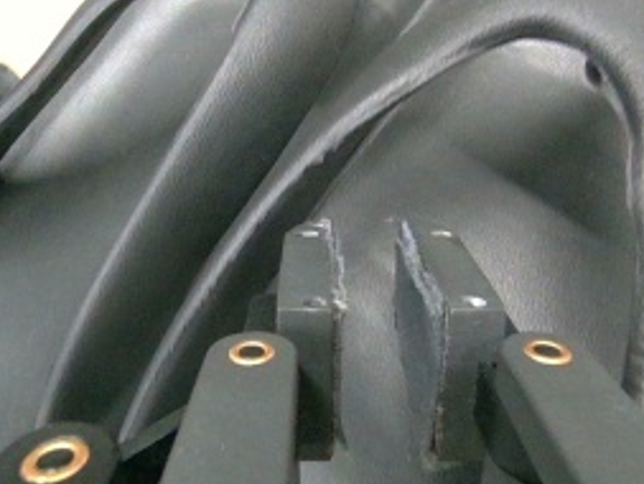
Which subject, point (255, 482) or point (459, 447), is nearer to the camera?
point (255, 482)

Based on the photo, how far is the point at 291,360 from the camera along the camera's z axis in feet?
0.230

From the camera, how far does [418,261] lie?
3.63 inches

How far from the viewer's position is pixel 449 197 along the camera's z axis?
147mm

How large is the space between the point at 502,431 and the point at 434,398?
0.042 feet

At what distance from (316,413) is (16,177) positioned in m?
0.134

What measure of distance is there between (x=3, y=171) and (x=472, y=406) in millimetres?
155

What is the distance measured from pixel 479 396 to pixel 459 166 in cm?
8.4

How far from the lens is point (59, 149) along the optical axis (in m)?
0.164

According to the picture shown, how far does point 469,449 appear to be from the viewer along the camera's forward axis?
0.079m

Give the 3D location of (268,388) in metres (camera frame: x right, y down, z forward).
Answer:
(-0.006, 0.017, 0.065)

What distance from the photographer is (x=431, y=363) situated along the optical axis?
7.9 cm

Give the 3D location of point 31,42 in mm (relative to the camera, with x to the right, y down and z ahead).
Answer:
(-127, -87, 240)

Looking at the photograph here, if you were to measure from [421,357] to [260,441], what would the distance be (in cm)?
3.4

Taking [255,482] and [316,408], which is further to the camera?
[316,408]

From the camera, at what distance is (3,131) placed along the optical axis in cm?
16.7

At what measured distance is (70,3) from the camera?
24.1 cm

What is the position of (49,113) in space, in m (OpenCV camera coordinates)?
(-0.082, -0.039, 0.166)

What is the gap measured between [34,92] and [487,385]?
0.513 ft

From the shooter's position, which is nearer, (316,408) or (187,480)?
(187,480)

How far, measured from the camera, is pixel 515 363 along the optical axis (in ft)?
0.227
